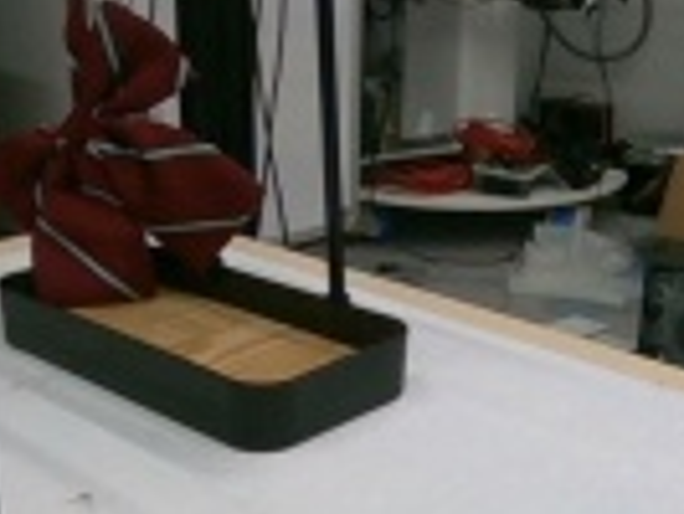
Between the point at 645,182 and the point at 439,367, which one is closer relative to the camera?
the point at 439,367

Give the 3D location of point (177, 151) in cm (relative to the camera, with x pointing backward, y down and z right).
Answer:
(-55.0, -5.0, -8.0)

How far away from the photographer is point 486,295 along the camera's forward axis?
2662mm

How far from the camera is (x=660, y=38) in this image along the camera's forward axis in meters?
3.452

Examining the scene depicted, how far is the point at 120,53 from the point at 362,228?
98.74 inches

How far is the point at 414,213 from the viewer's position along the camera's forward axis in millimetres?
3180

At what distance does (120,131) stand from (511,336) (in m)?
0.220

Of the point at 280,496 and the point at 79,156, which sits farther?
the point at 79,156

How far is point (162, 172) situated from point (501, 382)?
193 mm

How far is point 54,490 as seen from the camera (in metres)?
0.404

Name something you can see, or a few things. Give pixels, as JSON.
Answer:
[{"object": "striped tie", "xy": [105, 167]}, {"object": "black tray", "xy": [270, 372]}]

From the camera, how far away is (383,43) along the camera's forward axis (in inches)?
129.26

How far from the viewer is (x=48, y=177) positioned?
1.857 ft

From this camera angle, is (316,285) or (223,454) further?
(316,285)

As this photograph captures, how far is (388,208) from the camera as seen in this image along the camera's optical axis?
3.122m

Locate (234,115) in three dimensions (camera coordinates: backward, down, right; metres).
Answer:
(-1.537, -0.189, -0.147)

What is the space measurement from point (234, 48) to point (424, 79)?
1891 millimetres

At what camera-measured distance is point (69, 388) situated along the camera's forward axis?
19.60 inches
